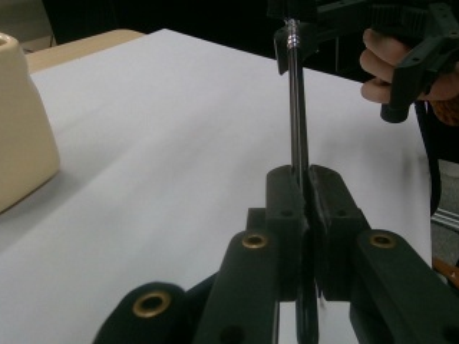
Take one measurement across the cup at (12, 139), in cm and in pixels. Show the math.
Real size: about 11.5 cm
Edges: (12, 39), (12, 204)
Size in the image = 204 - 39 = 165 px
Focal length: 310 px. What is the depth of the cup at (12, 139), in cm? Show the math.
Distance = focal length * real size / size in the image = 310 * 11.5 / 165 = 21.6 cm
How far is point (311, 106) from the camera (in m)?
0.433
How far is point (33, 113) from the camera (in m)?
0.218
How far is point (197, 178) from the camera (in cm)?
28.6
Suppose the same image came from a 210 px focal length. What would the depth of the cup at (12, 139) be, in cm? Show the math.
Distance = focal length * real size / size in the image = 210 * 11.5 / 165 = 14.6 cm
